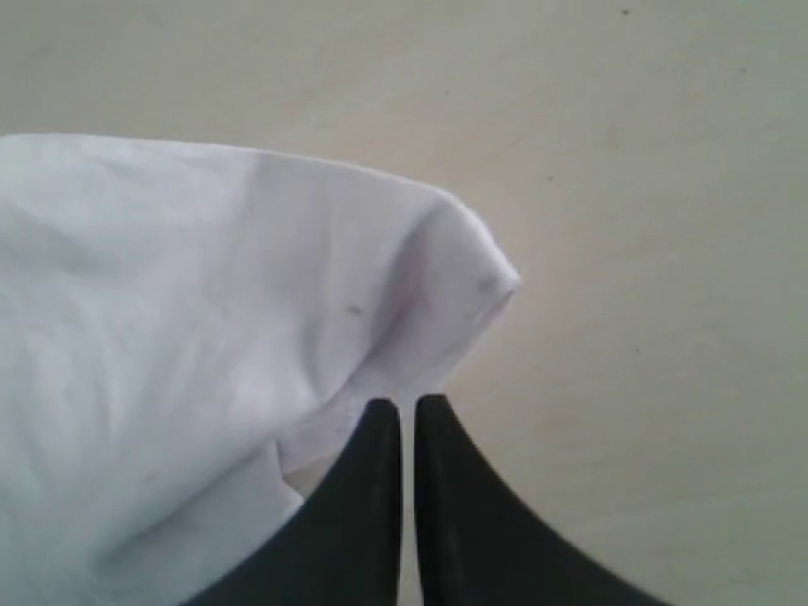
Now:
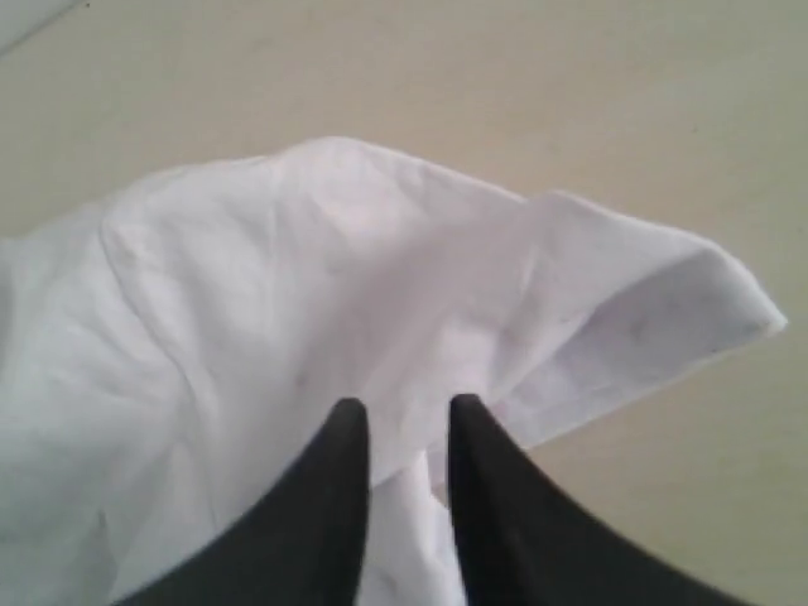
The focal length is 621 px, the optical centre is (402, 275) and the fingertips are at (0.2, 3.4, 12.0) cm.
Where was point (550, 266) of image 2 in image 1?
[328, 236]
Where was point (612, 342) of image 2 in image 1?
[414, 324]
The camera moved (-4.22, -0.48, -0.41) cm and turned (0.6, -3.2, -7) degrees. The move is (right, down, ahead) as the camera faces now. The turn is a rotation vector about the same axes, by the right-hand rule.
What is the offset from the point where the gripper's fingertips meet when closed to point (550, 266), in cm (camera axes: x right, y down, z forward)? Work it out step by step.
Same point in image 1: (328, 236)
Lens distortion: small
Corrected for the turn = (328, 236) rotated by (-0.6, 3.2, 7) degrees = (368, 236)
Parallax in x = 368 - 550 = -182 px
Pixels from centre = 368 - 402 = -34 px
Depth = (focal length · move right - pixels from centre · move ahead) / parallax = (621 · (-4.22) - (-34) · (-0.41)) / (-182) = (-2620.62 - 13.94) / (-182) = -2634.56 / (-182) = 14.5 cm
Right of the camera = (x - centre x) · depth / focal length = (550 - 402) · 14.5 / 621 = 3.5 cm
Down from the camera = (y - centre y) · depth / focal length = (266 - 275) · 14.5 / 621 = -0.2 cm
From the fingertips = (right, down, depth) - fingertips = (3.5, -0.2, 14.5) - (0.2, 3.4, 12.0) = (3.3, -3.6, 2.5) cm
Would closing now pinch that exact spot? no
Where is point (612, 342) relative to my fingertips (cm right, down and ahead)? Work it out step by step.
Same point in image 1: (414, 324)
Lens distortion: small
Corrected for the turn = (414, 324) rotated by (-0.6, 3.2, 7) degrees = (442, 334)
Parallax in x = 442 - 612 = -170 px
Pixels from centre = 442 - 402 = 40 px
Depth = (focal length · move right - pixels from centre · move ahead) / parallax = (621 · (-4.22) - 40 · (-0.41)) / (-170) = (-2620.62 - (-16.4)) / (-170) = -2604.22 / (-170) = 15.3 cm
Right of the camera = (x - centre x) · depth / focal length = (612 - 402) · 15.3 / 621 = 5.2 cm
Down from the camera = (y - centre y) · depth / focal length = (342 - 275) · 15.3 / 621 = 1.7 cm
From the fingertips = (right, down, depth) - fingertips = (5.2, 1.7, 15.3) - (0.2, 3.4, 12.0) = (5.0, -1.7, 3.3) cm
Would closing now pinch that exact spot? no
